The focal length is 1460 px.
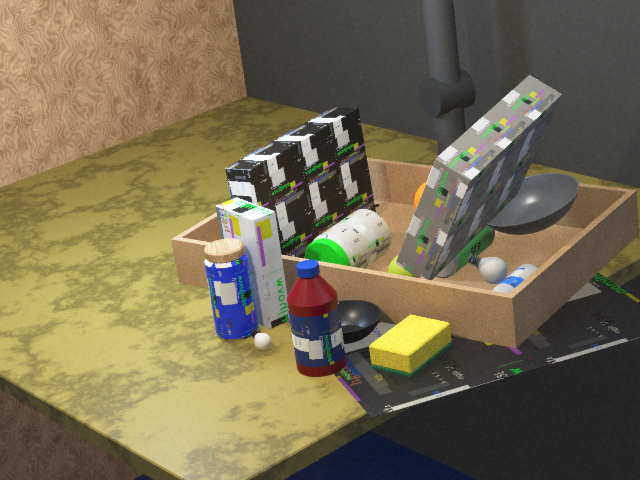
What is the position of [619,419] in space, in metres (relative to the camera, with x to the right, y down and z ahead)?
(0.546, 0.327, 2.655)

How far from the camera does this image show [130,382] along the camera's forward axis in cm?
201.0

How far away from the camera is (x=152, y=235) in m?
2.503

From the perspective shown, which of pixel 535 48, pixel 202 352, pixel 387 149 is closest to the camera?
pixel 202 352

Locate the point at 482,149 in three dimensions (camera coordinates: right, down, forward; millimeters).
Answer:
(221, -123, 1978)

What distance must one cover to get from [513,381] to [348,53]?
0.721 meters

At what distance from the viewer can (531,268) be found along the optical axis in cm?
207.9

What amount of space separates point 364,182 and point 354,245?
0.242 m

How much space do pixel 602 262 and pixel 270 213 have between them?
19.75 inches

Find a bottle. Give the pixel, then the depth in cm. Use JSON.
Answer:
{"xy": [315, 323], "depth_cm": 192.3}

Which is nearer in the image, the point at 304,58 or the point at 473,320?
the point at 473,320

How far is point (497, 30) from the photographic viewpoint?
8.355 ft

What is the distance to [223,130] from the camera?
2.988 m

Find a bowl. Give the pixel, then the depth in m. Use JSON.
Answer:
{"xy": [537, 204], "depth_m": 2.253}

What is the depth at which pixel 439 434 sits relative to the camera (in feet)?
10.124

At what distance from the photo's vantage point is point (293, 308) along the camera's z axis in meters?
1.927

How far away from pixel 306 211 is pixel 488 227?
0.285 metres

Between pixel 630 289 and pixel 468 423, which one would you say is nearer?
pixel 630 289

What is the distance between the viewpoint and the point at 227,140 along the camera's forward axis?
9.597ft
